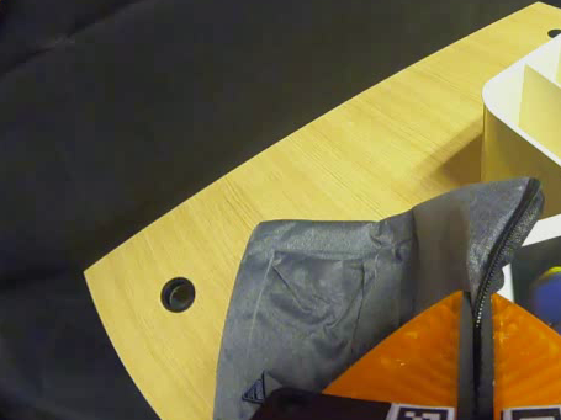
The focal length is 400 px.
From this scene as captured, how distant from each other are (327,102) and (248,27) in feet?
0.762

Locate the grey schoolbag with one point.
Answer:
[321, 292]

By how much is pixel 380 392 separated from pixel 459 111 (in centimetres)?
58.0

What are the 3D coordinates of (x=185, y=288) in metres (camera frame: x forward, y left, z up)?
(0.539, 0.142, -0.124)

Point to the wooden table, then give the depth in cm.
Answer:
(321,169), 57.7 cm

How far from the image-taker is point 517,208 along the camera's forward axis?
141 mm

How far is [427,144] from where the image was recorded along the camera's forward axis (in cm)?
53.9

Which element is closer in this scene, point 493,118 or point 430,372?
point 430,372

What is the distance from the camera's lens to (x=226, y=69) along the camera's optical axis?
1.539ft

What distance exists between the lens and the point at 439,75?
2.020 ft

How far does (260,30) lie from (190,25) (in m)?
0.094

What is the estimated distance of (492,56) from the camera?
0.606 metres

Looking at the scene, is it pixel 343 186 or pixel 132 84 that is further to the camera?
pixel 343 186

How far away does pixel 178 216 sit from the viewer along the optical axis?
62.0 cm

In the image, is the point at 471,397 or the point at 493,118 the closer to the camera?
the point at 471,397

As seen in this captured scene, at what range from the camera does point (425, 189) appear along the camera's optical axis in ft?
1.637

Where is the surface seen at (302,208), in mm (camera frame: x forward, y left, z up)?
(548, -31, 2)

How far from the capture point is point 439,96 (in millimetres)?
585

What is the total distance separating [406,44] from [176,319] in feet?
2.000
